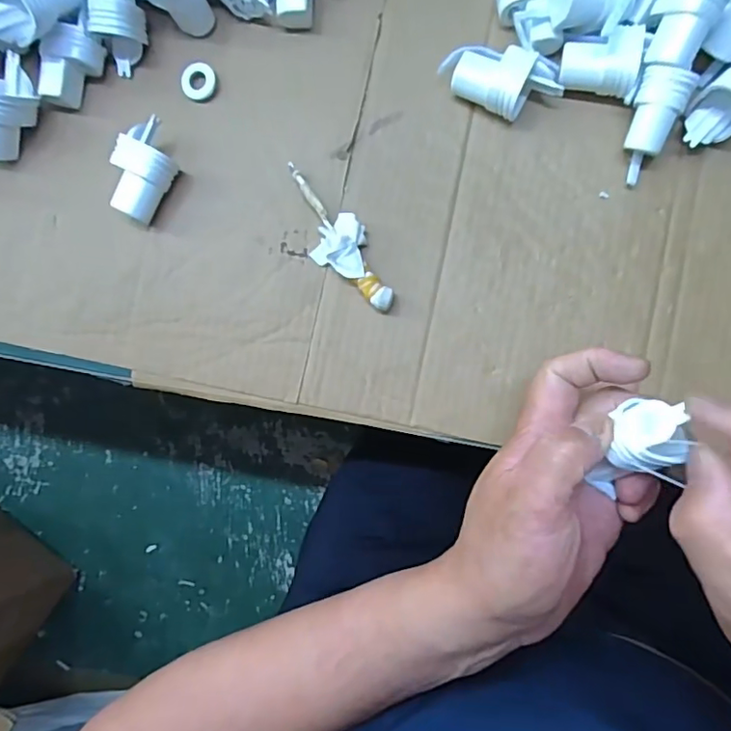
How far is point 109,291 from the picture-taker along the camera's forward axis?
1.176ft

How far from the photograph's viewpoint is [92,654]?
1.06m

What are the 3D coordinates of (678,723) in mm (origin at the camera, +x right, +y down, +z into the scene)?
(181, 207, 309)

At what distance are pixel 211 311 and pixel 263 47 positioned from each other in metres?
0.18

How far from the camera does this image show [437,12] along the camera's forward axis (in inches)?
14.17

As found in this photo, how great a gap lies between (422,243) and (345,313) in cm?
6.6

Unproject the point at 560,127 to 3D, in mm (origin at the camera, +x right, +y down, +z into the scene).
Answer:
(122, -148, 347)

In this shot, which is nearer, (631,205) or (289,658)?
(289,658)

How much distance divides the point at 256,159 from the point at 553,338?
0.721 feet

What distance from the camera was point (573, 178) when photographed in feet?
1.13

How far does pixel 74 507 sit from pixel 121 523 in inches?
3.85

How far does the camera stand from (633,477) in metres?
0.27

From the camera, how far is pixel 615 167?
341 mm

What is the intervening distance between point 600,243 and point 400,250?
0.402 feet

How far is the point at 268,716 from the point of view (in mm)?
286

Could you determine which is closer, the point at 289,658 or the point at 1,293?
the point at 289,658

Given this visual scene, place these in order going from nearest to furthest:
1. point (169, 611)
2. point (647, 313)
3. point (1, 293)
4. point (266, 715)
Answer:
point (266, 715) → point (647, 313) → point (1, 293) → point (169, 611)

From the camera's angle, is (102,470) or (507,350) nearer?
(507,350)

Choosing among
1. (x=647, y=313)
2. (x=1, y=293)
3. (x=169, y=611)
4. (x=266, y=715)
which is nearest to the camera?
(x=266, y=715)

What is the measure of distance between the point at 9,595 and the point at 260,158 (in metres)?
0.97

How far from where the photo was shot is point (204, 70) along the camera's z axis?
363 mm

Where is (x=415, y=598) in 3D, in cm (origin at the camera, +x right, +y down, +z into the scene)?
(2.4, 11.3, 26.2)

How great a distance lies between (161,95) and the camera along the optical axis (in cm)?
37.1
